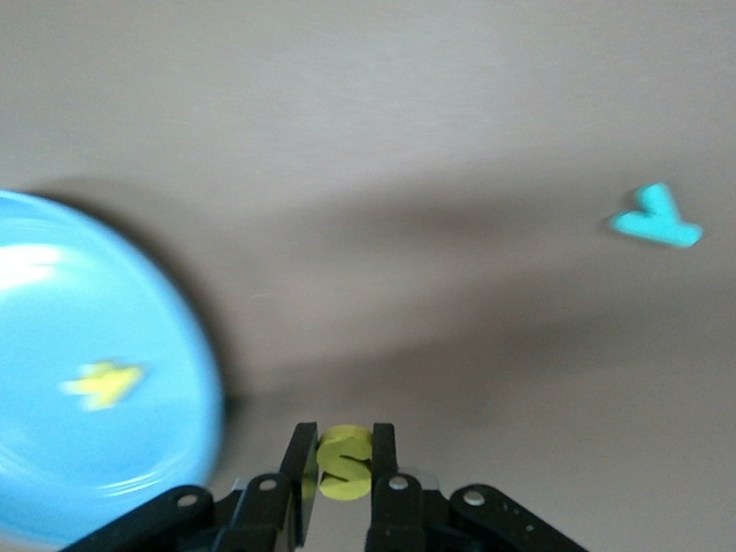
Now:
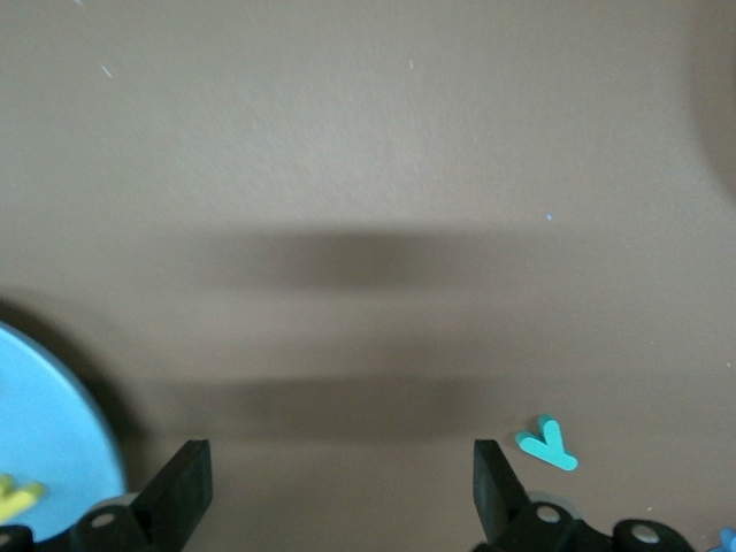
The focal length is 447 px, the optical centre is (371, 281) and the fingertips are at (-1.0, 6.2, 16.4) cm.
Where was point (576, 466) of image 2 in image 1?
[699, 237]
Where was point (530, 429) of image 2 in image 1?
[629, 207]
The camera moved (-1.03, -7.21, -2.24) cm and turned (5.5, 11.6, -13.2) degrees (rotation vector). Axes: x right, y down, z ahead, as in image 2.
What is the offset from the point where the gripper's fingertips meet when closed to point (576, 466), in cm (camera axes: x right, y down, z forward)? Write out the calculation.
Match in image 1: (699, 237)
Lens distortion: small
With the camera's turn undone = (699, 237) rotated by (-5.5, -11.6, 13.2) degrees = (574, 340)
Disparity in y = 340 - 466 = -126 px
Pixels from centre = 340 - 281 = 59 px
Depth = (focal length * move down - pixels from centre * move ahead) / disparity = (447 * (-7.21) - 59 * (-2.24)) / (-126) = (-3222.87 - (-132.16)) / (-126) = -3090.71 / (-126) = 24.5 cm
Right of the camera ~ 11.4 cm
Down from the camera ~ 10.3 cm
Offset = (right, down, depth) - fingertips = (11.4, 10.3, 24.5) - (-1.0, 6.2, 16.4) = (12.4, 4.1, 8.1) cm
Between the fingers? no
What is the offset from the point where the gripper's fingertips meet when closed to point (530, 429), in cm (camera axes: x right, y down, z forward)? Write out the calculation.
Match in image 1: (629, 207)
Lens distortion: small
With the camera's turn undone = (629, 207) rotated by (-5.5, -11.6, 13.2) degrees = (523, 300)
Disparity in y = 300 - 429 = -129 px
Pixels from centre = 300 - 281 = 19 px
Depth = (focal length * move down - pixels from centre * move ahead) / disparity = (447 * (-7.21) - 19 * (-2.24)) / (-129) = (-3222.87 - (-42.56)) / (-129) = -3180.31 / (-129) = 24.7 cm
Right of the camera ~ 8.9 cm
Down from the camera ~ 8.3 cm
Offset = (right, down, depth) - fingertips = (8.9, 8.3, 24.7) - (-1.0, 6.2, 16.4) = (9.9, 2.1, 8.3) cm
Between the fingers? no
